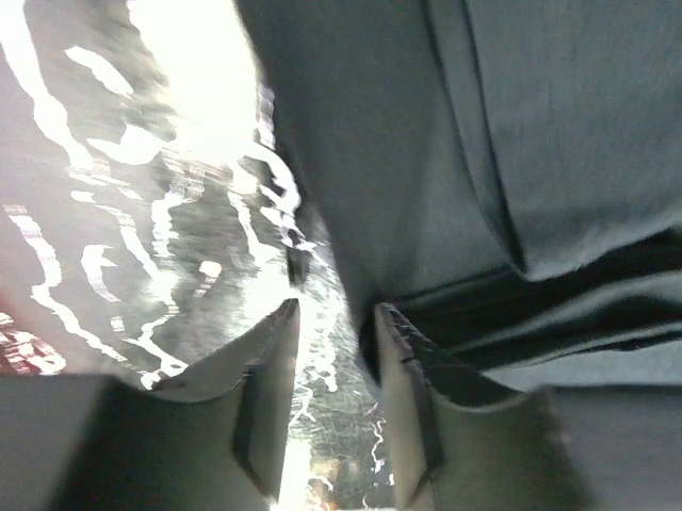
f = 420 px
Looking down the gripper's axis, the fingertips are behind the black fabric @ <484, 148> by 0.6 inches.
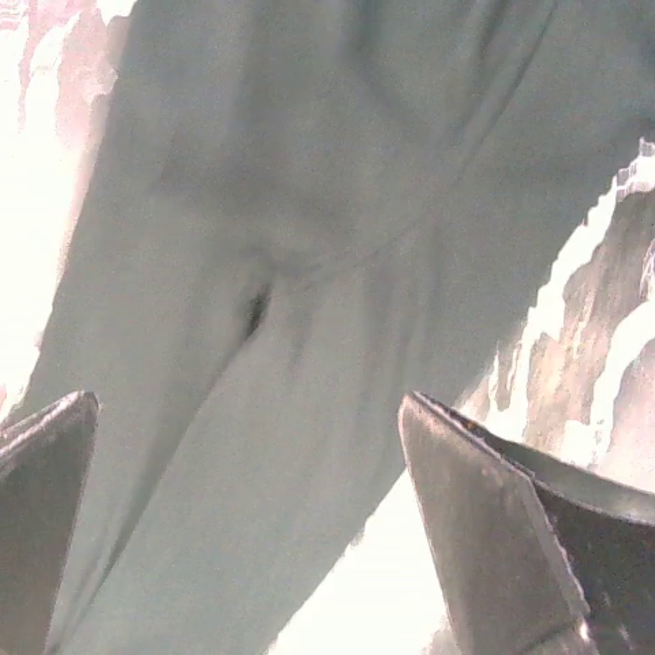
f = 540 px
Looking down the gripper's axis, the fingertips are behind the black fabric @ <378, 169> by 5.4 inches.
